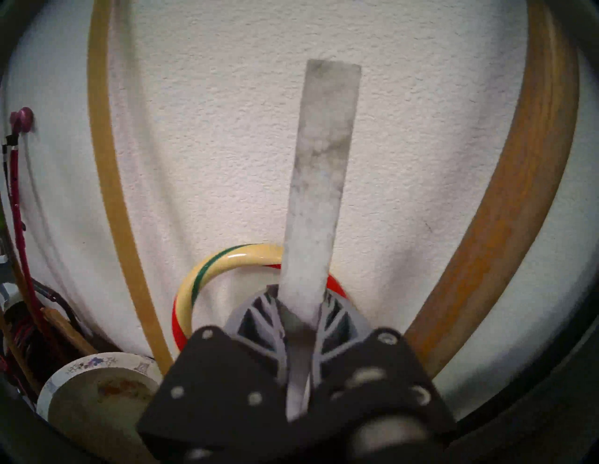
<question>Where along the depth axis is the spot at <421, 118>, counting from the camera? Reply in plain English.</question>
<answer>The depth of the spot at <421, 118> is 151 mm.</answer>
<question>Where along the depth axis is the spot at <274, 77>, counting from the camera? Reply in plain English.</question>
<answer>The depth of the spot at <274, 77> is 162 mm.</answer>
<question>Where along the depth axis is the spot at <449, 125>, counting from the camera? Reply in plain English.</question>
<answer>The depth of the spot at <449, 125> is 148 mm.</answer>
